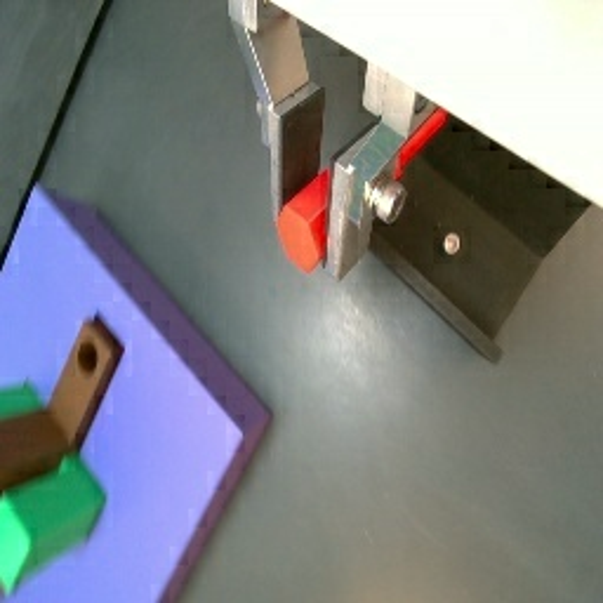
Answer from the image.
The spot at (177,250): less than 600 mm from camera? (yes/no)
Yes
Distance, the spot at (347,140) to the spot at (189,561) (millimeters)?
It's about 265 mm.
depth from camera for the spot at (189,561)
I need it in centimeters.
27.8 cm from the camera.
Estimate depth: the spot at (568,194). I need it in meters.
Roughly 0.198 m from the viewpoint.
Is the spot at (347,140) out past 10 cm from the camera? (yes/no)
Yes
